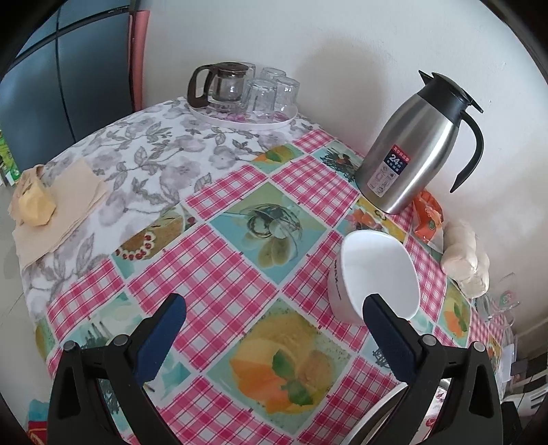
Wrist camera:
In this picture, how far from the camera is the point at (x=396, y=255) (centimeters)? 23.3
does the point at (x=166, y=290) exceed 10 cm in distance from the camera yes
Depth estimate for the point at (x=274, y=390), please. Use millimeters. 172
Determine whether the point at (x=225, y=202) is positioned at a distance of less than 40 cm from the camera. yes
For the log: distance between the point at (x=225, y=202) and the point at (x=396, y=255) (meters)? 0.237
